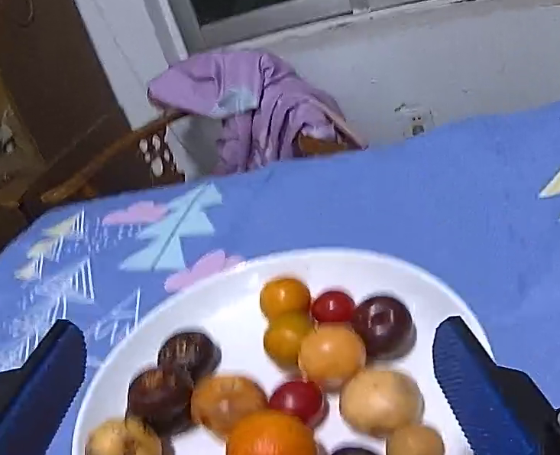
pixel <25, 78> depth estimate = 41.6 inches
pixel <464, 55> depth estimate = 45.3 inches
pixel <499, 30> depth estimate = 42.7 inches
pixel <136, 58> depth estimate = 53.0 inches
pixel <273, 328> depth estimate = 11.6 inches
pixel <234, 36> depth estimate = 54.6 inches
